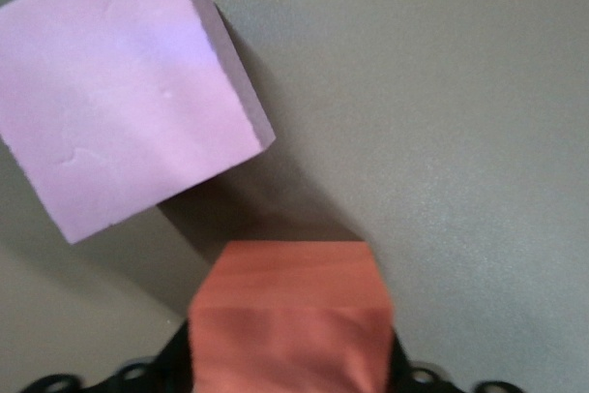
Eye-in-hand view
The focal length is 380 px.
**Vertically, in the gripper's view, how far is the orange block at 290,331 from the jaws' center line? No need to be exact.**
3cm up

